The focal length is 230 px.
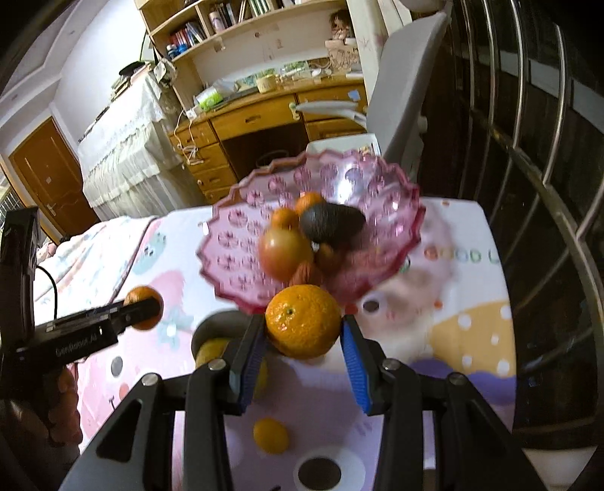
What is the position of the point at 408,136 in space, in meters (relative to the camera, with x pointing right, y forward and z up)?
(0.191, 0.345, 0.225)

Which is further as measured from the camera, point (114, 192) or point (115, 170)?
point (114, 192)

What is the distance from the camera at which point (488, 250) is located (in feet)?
0.77

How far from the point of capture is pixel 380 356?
86 mm

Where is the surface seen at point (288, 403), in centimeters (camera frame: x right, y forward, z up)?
(-1.5, 19.9, -14.2)

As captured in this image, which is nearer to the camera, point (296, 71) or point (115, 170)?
point (296, 71)

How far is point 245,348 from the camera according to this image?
0.295 feet

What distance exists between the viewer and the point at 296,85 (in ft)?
2.80

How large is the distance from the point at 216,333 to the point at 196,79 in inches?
71.29

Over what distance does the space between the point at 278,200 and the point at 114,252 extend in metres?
0.84

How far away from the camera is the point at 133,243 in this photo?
0.71 m

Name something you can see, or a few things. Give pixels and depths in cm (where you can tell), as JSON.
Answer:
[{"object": "dark avocado", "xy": [332, 223], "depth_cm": 26.4}, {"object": "wooden desk", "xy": [264, 121], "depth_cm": 97.4}, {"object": "metal railing", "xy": [547, 170]}, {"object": "small yellow citrus", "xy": [271, 434], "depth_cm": 16.1}, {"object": "bed", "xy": [125, 144], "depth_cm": 114.7}, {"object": "apple", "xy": [285, 247], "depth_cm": 23.4}]

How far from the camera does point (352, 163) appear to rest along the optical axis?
32.1cm

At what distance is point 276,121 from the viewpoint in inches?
38.09

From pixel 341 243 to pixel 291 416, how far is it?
7.99 inches

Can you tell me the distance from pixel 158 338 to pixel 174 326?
3.7 centimetres

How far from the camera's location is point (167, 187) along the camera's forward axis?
1.31 metres

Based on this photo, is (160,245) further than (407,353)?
Yes
